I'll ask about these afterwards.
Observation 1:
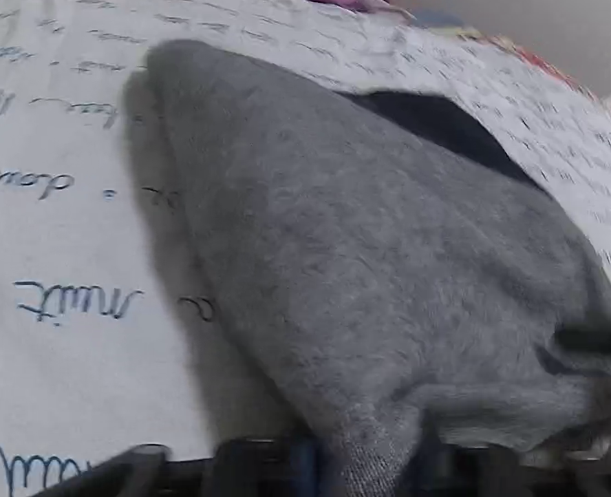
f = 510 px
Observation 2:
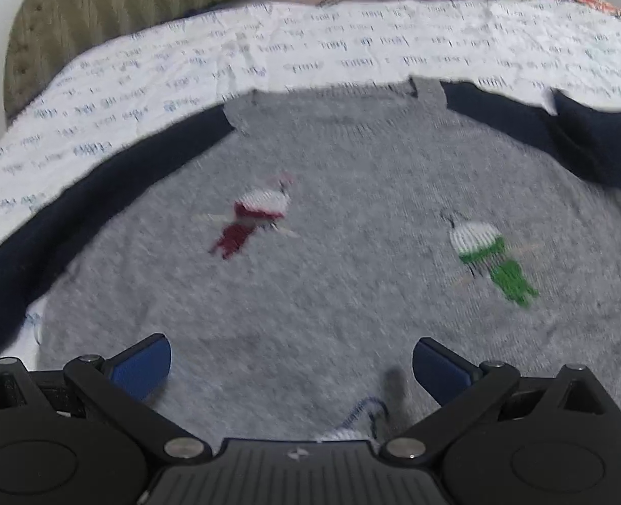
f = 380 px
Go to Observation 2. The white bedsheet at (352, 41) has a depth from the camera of 45.2 cm.
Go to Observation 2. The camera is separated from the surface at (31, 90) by 64.3 cm.
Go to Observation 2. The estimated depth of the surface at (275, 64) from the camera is 42.2 cm.
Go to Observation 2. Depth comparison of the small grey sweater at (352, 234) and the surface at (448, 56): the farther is the surface at (448, 56).
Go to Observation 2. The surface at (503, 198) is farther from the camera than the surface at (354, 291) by 3.9 cm.
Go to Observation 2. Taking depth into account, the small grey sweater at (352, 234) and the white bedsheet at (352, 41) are 35.4 cm apart.
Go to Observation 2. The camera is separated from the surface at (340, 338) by 18.2 cm.
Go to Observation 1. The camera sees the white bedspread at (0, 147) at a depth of 20.6 cm.
